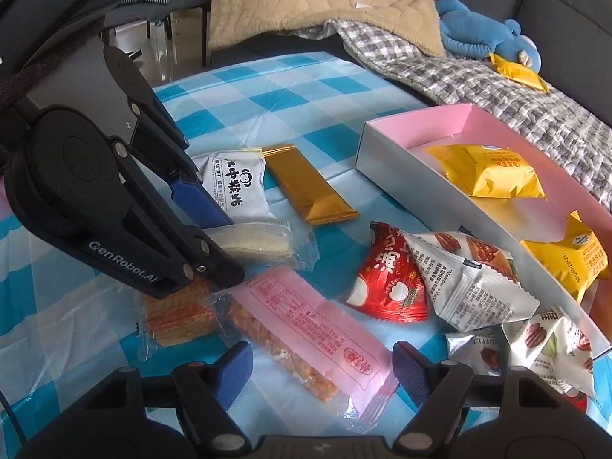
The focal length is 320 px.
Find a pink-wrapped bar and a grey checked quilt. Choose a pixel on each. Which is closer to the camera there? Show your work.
Pink-wrapped bar: at (311, 327), depth ≈ 14.1 cm
Grey checked quilt: at (486, 92), depth ≈ 35.3 cm
Compare the depths: 14.1 < 35.3
Answer: pink-wrapped bar
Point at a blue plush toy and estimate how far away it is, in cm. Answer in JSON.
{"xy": [481, 32], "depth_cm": 47.8}
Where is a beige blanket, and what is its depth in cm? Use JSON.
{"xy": [319, 16], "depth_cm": 45.1}
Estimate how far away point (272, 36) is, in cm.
56.2
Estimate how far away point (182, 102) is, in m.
0.321
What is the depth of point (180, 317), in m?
0.152
